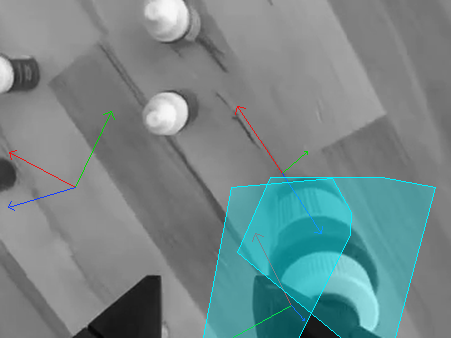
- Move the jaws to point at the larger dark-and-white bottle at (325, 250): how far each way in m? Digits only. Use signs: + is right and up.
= (0.037, 0.003)
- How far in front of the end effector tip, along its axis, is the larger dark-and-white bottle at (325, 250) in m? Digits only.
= 0.019
